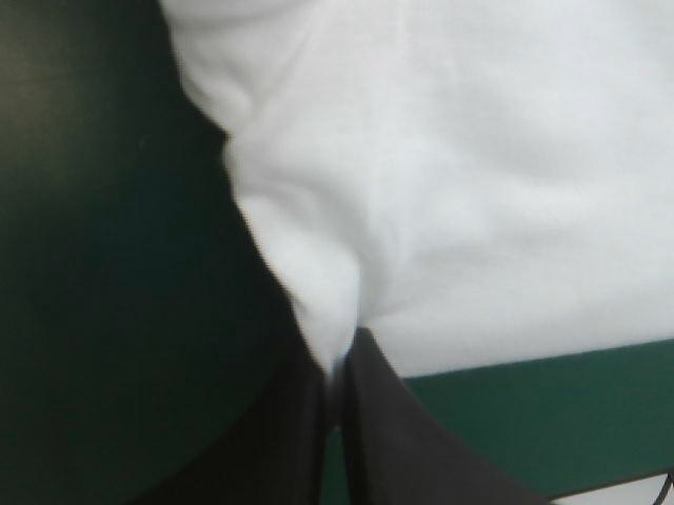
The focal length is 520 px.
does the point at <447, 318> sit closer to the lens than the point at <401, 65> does No
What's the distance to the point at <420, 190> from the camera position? 10.7 cm
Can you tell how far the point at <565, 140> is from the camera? 10.8 cm
